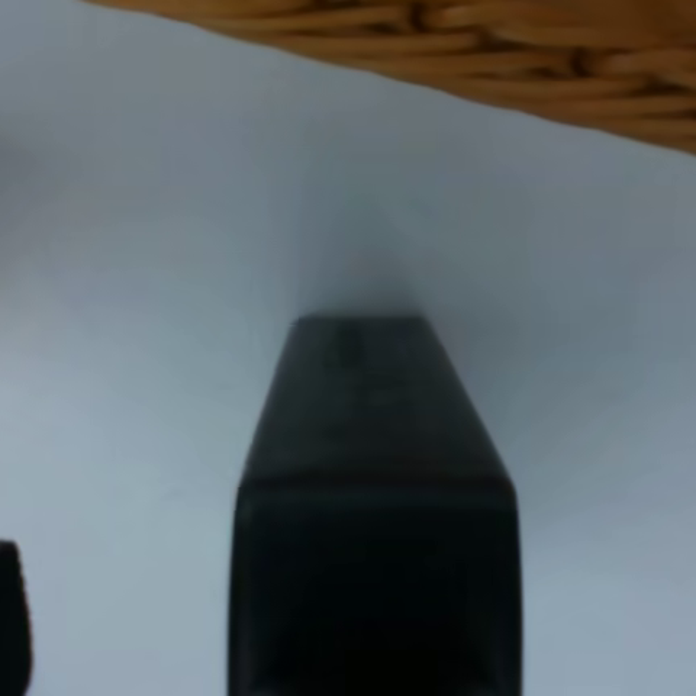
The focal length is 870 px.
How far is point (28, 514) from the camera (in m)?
0.212
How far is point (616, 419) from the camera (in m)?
0.219
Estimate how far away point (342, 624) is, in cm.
10.2
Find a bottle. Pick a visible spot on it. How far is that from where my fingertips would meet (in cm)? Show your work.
Where the fingertips would meet: at (379, 579), depth ≈ 12.0 cm
Bottle: at (367, 479), depth ≈ 10.2 cm
Ahead = object depth - fingertip depth = 10.2 - 12.0 = -1.8 cm
Right of the fingertips ≈ -0.2 cm
Down from the fingertips ≈ -1.6 cm
Straight-line distance = √(ahead² + right² + down²) = √((-1.8)² + (-0.2)² + (-1.6)²) = 2.4 cm
